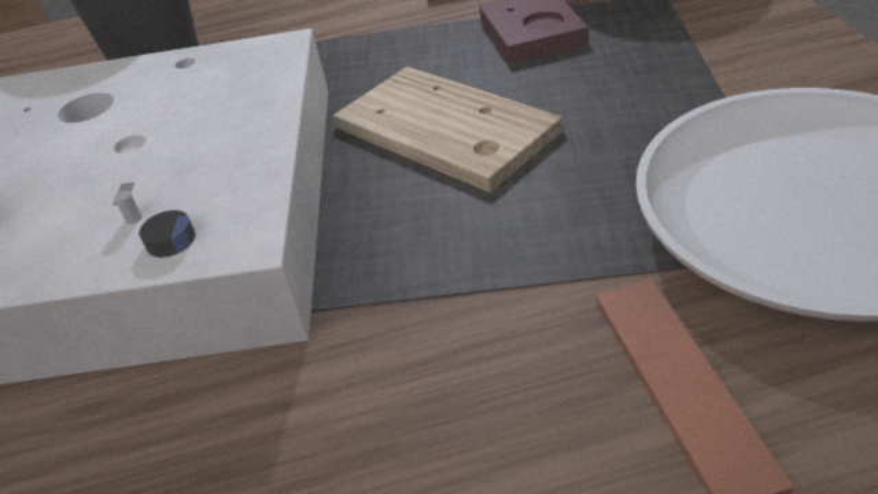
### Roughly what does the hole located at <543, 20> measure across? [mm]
25

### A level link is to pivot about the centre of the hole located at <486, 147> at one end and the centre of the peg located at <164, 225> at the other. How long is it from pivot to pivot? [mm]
155

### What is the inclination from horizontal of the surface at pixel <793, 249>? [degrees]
0

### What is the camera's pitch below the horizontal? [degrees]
41

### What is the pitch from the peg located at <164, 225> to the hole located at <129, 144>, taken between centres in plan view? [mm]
87

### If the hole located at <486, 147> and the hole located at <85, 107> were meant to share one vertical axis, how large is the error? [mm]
207

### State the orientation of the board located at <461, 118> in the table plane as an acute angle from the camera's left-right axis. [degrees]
42

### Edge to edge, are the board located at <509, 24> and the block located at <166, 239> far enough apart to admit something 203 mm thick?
no

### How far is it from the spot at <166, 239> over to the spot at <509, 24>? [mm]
267

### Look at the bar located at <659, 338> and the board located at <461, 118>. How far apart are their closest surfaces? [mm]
87

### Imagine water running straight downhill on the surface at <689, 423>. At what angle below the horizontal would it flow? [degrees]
0

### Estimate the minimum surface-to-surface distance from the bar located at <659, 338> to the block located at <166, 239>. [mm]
118

